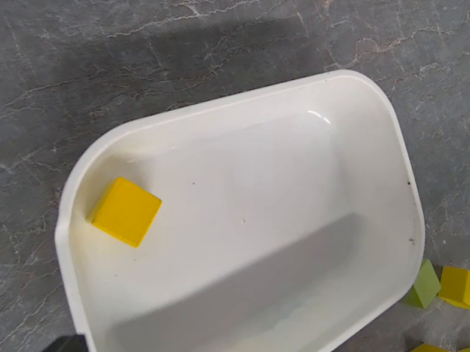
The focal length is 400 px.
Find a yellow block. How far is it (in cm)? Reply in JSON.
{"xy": [126, 208], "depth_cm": 23.6}
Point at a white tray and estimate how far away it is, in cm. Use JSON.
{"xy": [282, 247], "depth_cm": 31.8}
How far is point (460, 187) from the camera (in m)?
0.452
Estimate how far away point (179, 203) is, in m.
0.282
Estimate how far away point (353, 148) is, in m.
0.349
